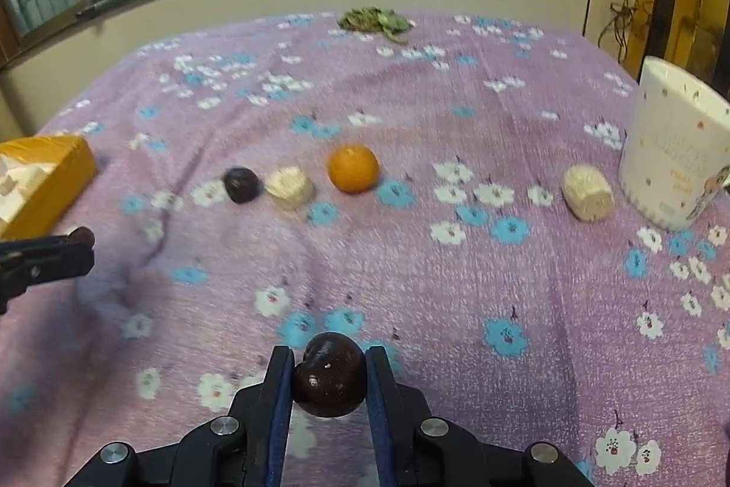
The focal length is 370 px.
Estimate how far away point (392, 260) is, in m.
0.197
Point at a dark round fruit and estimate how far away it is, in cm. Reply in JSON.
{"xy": [328, 384], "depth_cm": 10.5}
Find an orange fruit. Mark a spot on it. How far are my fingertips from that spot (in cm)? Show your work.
Where the fingertips would meet: pixel (327, 362), depth ≈ 12.9 cm
Orange fruit: pixel (351, 164), depth ≈ 21.6 cm
Forward = object depth - fingertip depth = 21.6 - 12.9 = 8.7 cm
Right of the fingertips ≈ 1.6 cm
Down from the fingertips ≈ -9.5 cm
Distance = sqrt(forward^2 + right^2 + down^2) = sqrt(8.7^2 + 1.6^2 + (-9.5)^2) = 13.0 cm
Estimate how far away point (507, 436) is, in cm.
13.0
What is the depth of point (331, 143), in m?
0.270
